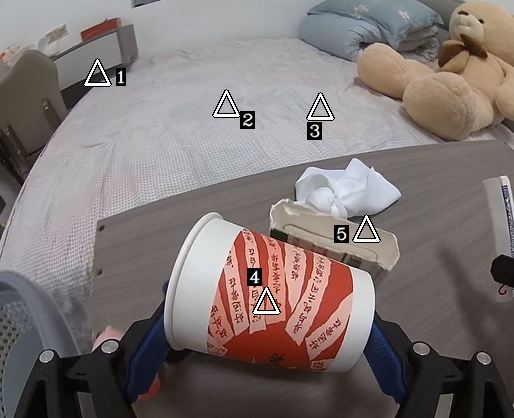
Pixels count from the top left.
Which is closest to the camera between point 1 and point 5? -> point 5
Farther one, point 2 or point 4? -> point 2
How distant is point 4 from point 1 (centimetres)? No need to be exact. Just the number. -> 137
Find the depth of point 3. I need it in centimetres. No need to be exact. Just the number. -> 57
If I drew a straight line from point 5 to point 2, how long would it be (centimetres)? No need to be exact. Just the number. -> 54
